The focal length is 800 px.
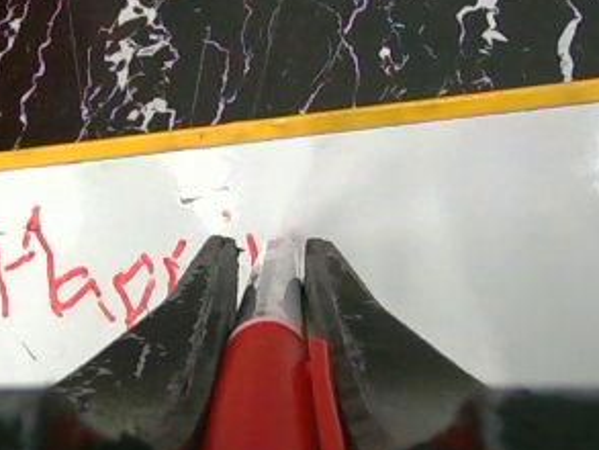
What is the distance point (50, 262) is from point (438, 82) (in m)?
0.235

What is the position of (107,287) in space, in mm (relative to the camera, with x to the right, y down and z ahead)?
(-58, 18, 241)

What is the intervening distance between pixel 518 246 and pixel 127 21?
1.148 feet

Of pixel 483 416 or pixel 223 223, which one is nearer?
pixel 483 416

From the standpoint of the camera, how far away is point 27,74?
1.630ft

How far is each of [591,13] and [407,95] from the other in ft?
0.331

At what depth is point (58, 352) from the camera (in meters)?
0.250

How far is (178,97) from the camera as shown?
452 mm

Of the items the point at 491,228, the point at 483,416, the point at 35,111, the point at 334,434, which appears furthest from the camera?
the point at 35,111

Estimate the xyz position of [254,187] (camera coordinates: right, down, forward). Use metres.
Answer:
(-0.013, -0.011, 0.225)

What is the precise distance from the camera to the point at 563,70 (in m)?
0.389

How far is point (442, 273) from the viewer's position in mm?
221

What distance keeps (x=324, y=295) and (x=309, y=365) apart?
0.055ft

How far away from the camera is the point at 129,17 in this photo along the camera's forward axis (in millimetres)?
494

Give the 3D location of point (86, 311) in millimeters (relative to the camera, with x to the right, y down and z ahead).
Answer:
(-65, 26, 244)

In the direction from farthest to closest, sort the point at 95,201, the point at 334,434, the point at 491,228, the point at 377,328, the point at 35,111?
the point at 35,111 → the point at 95,201 → the point at 491,228 → the point at 377,328 → the point at 334,434

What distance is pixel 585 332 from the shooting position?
22.1cm

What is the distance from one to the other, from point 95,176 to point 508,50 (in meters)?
0.249

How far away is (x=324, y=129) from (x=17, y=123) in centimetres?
31.9

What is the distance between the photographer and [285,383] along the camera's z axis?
0.294 feet

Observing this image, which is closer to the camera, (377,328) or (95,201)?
(377,328)

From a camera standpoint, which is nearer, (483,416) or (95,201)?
(483,416)

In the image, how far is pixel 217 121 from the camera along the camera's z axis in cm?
43.6
